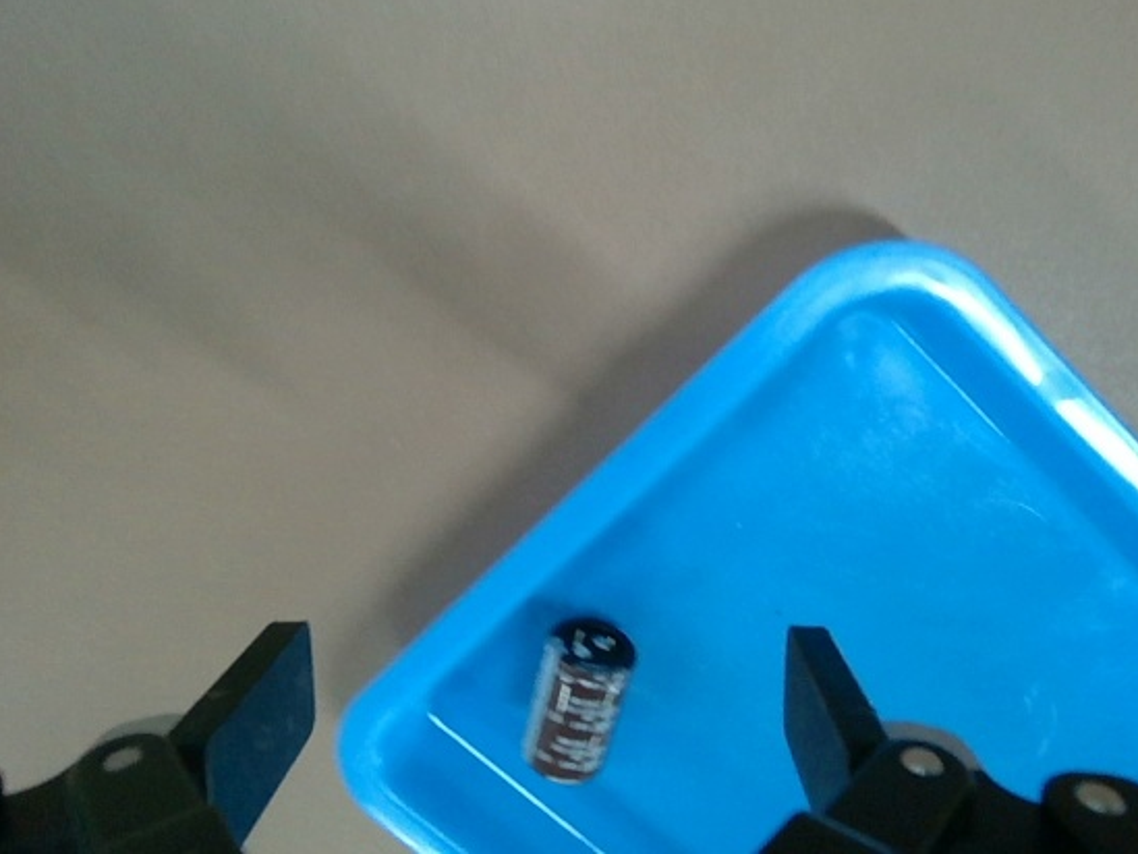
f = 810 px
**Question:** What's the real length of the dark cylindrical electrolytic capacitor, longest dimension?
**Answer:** Roughly 5.2 cm

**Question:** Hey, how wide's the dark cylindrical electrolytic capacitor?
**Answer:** Roughly 2.8 cm

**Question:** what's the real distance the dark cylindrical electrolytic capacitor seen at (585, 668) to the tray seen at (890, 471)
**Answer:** Roughly 11.6 cm

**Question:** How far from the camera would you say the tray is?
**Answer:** Roughly 25.9 cm

